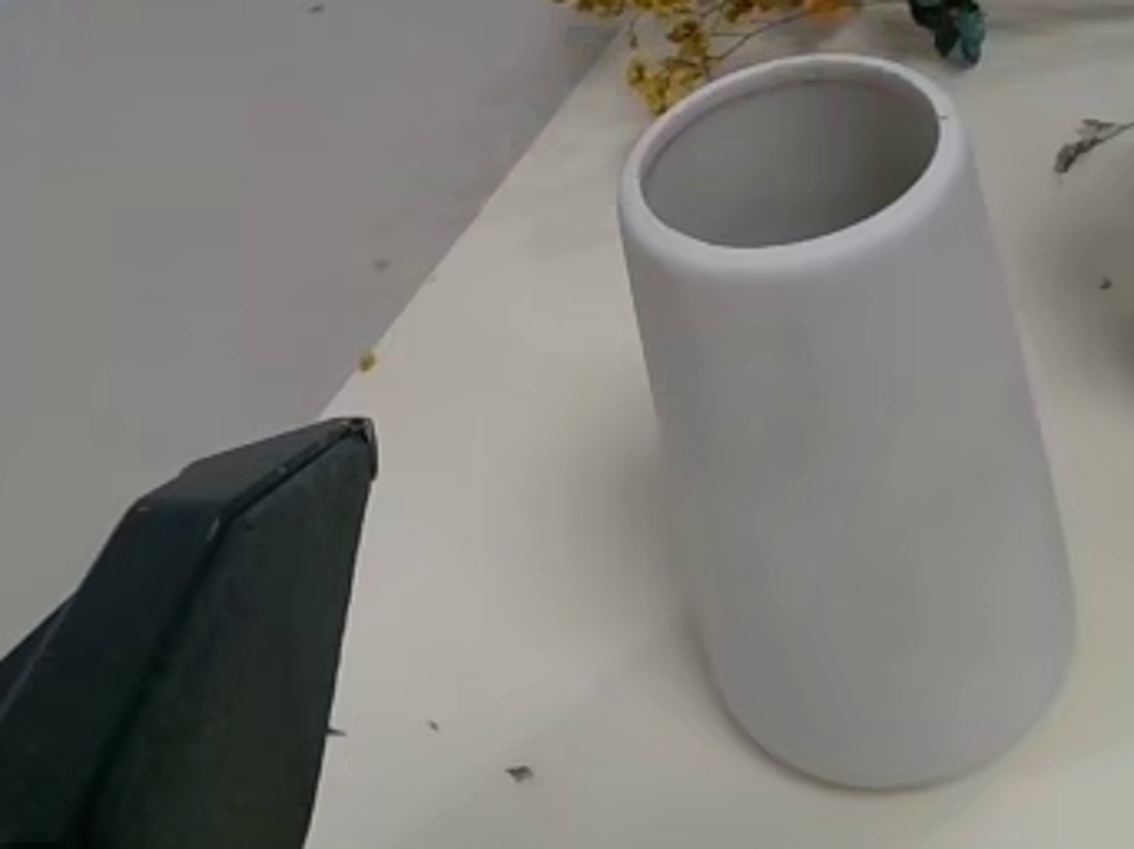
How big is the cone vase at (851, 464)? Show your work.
True size ≈ 14.4 cm
Endpoints: (774, 63), (913, 786)
Size in the image = √((913 − 774)² + (786 − 63)²) = 736 px
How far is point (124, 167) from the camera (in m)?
0.523
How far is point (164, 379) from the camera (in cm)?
42.0
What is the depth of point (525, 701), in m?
0.303
